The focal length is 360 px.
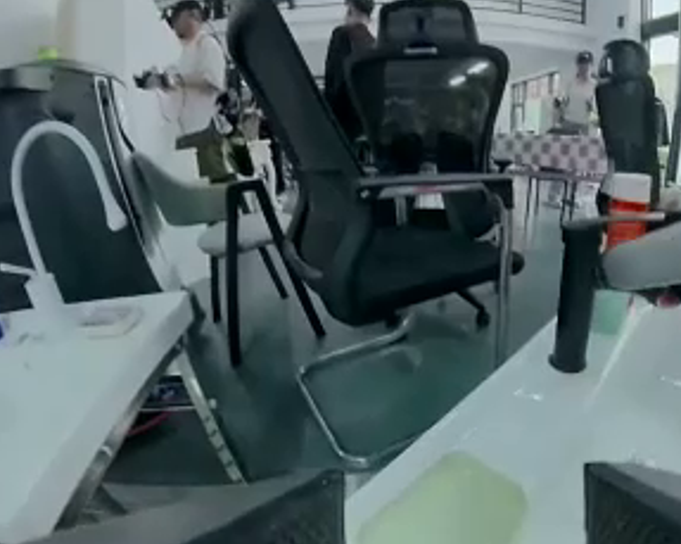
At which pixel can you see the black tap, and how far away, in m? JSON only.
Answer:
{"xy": [575, 295], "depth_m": 0.315}

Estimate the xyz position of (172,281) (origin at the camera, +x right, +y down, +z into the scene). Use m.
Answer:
(-0.631, 0.031, 1.363)

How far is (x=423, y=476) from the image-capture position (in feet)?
0.878

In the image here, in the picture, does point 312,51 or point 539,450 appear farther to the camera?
point 312,51

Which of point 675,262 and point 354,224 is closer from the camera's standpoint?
point 675,262

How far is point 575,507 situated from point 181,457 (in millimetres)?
1021

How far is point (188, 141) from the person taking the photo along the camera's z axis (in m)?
2.441

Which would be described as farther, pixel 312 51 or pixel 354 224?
pixel 312 51

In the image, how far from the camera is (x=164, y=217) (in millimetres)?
1244

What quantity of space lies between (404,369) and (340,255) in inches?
25.13

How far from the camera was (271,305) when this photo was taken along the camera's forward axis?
1.764 m

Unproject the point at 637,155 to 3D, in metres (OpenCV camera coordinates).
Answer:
(1.111, -0.485, 1.039)

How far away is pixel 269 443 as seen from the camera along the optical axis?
94.8 cm

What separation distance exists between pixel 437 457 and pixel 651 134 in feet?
4.649

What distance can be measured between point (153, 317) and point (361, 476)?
0.587 metres

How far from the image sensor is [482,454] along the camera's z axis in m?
0.273

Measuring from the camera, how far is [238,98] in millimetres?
2543

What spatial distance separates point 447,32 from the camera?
931mm
